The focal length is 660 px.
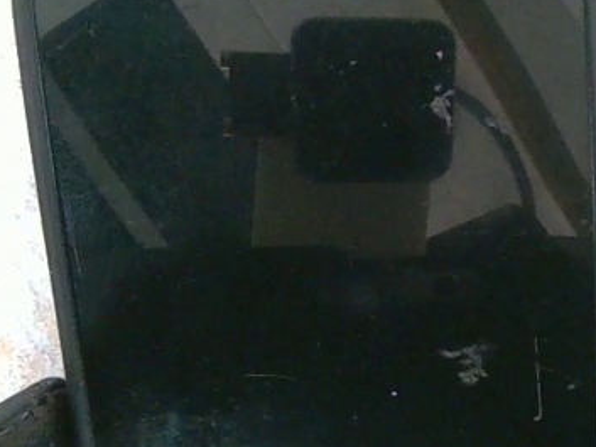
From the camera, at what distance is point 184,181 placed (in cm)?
8.8

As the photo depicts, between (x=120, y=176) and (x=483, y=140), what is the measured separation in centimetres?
4.7

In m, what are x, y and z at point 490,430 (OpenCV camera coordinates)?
(0.027, 0.029, 0.092)

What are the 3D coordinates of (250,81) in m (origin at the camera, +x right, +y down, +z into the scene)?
(-0.006, -0.018, 0.085)

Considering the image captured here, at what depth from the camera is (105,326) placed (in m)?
0.093

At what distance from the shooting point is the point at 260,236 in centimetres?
8.9

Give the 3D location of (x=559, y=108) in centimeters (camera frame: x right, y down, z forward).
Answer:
(3.4, -1.5, 8.3)

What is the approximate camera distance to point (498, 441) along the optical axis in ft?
0.303

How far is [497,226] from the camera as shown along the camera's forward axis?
0.283 feet

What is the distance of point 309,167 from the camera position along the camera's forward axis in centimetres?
8.7

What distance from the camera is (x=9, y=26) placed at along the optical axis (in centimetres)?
9.5

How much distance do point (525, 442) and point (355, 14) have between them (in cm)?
6.4

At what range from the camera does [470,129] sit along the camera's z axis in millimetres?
84

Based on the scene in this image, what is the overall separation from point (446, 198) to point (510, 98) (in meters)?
0.016

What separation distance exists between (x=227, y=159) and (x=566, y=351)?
2.09 inches

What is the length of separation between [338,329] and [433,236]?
0.018 metres

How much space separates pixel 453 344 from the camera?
0.295 feet

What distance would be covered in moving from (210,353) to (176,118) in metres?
0.032
